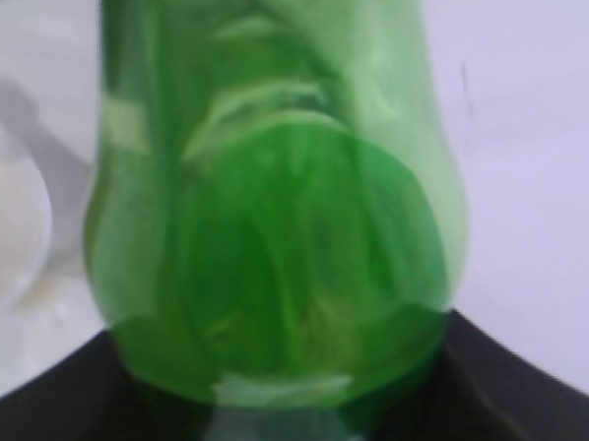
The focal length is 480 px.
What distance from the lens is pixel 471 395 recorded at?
6.9cm

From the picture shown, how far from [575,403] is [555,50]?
1.127 ft

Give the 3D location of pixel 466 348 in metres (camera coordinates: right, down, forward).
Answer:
(0.028, 0.021, 0.082)

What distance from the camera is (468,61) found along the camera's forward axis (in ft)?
1.217

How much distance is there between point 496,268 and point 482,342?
295mm

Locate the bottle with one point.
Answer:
(273, 208)

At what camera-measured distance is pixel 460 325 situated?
0.088 m

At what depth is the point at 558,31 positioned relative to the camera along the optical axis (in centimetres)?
33.9

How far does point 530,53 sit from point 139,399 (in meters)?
0.365

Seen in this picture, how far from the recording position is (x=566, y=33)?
0.336 m

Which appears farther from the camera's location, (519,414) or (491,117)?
(491,117)

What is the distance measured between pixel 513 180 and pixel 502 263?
61 mm

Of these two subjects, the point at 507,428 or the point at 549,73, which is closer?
the point at 507,428

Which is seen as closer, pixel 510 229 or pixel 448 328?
pixel 448 328

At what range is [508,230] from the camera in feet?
1.159

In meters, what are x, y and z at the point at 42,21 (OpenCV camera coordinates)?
(-0.142, -0.113, 0.271)

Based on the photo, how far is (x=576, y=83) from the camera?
333 mm

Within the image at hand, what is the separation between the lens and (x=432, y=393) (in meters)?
0.084
